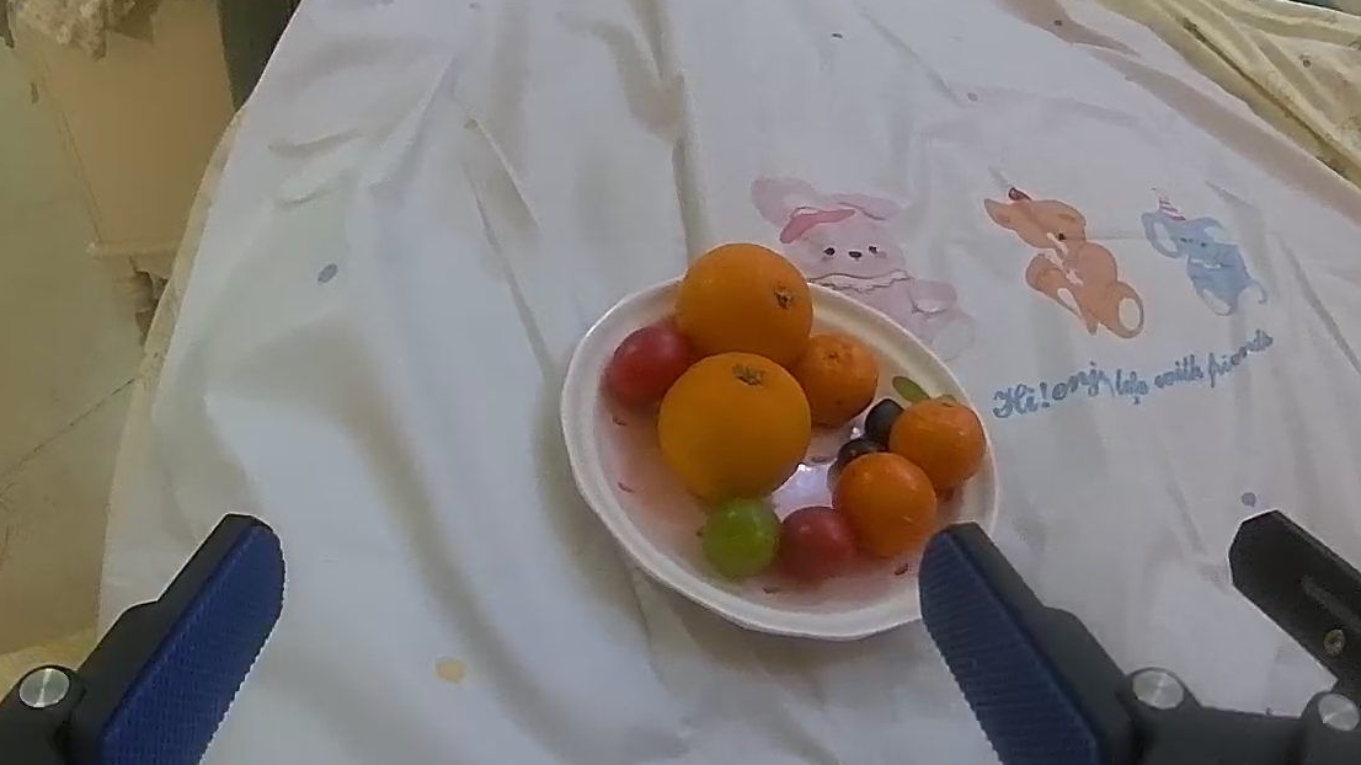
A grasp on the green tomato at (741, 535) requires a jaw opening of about 3.1 centimetres.
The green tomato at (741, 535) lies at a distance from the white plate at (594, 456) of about 6.4 centimetres.
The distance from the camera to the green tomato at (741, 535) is 26.9 centimetres.
